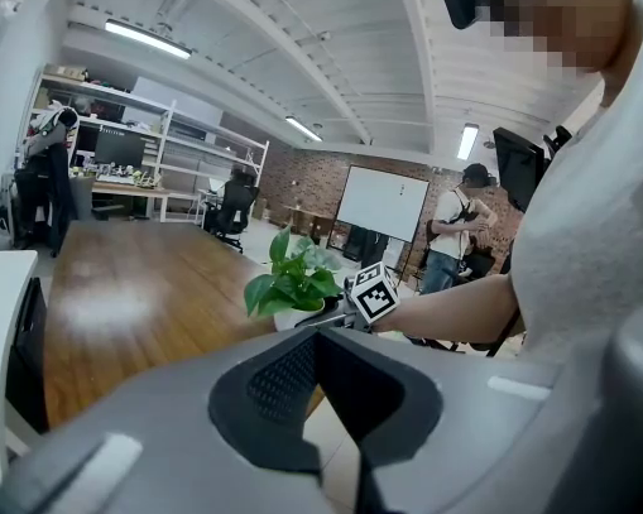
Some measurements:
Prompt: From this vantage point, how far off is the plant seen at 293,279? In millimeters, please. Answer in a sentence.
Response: From the viewpoint of this photo, the plant seen at 293,279 is 340 mm away.

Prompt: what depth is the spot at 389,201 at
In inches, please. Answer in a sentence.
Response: From the lens, the spot at 389,201 is about 101.5 in away.

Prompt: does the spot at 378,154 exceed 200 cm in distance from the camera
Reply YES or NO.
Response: YES

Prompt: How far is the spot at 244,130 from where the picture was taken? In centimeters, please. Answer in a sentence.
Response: The spot at 244,130 has a depth from the camera of 425.0 cm.

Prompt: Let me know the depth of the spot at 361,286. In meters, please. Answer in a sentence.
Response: The distance between the lens and the spot at 361,286 is 0.316 m.

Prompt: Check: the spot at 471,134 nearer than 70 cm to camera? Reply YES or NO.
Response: NO

